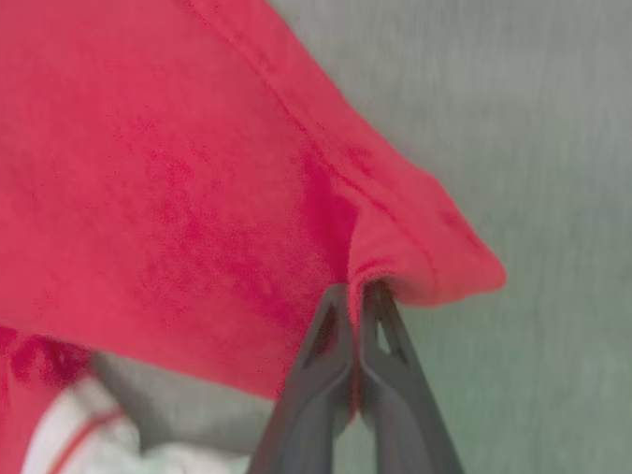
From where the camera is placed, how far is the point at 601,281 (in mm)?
136

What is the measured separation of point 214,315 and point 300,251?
3.3 centimetres

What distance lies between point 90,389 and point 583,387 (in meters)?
0.15

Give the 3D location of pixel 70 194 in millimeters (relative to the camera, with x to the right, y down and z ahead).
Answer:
(-75, -13, 144)

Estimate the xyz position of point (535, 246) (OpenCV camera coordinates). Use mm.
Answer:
(67, 3, 137)

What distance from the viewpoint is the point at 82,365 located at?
0.491 ft

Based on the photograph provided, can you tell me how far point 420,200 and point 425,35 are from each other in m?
0.05

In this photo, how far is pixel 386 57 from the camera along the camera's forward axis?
5.51 inches

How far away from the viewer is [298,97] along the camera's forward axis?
0.14 meters

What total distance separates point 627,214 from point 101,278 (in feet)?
0.53

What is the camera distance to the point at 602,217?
0.14m

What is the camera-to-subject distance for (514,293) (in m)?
0.14

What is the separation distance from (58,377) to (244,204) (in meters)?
0.08

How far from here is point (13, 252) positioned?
5.70 inches

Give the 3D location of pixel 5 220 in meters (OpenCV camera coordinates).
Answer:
(-0.095, -0.005, 0.145)

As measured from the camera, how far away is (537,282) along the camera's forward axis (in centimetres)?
13.8

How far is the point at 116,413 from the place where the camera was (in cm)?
14.4
